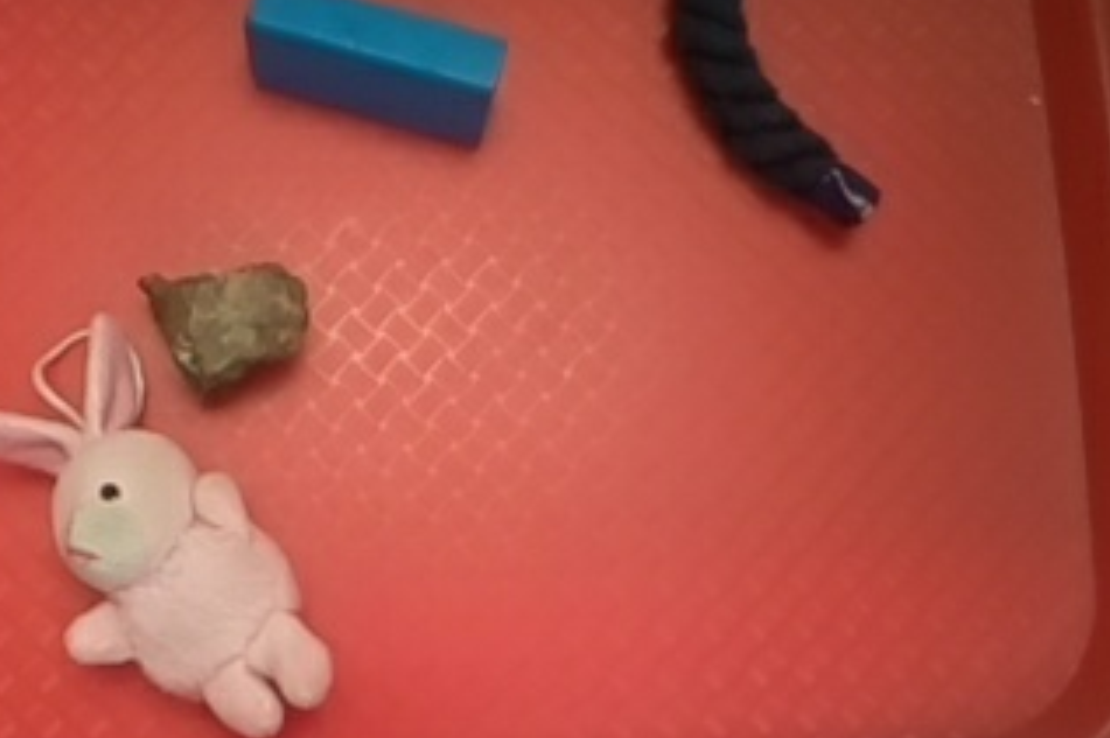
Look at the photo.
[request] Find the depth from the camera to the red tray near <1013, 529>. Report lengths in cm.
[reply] 28.6 cm.
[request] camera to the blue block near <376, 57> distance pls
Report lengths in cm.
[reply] 26.3 cm.
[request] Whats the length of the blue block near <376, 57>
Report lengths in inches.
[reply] 2.3 in.
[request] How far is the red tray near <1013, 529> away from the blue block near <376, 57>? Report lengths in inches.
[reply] 7.7 in.
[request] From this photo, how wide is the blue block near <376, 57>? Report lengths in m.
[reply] 0.027 m.
